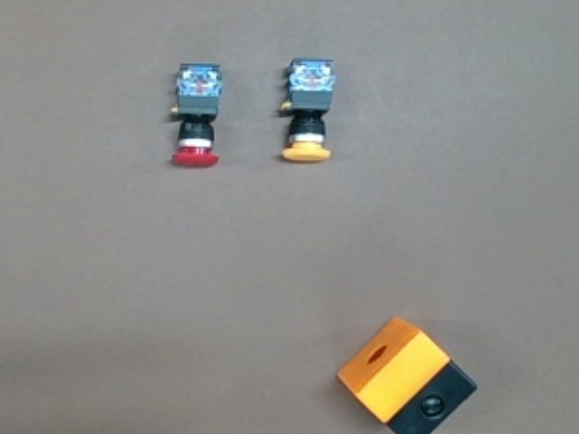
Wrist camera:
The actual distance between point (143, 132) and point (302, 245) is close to 17 cm.
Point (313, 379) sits 66 cm from the camera.
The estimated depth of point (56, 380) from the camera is 62 cm.
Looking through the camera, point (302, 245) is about 65 cm away.
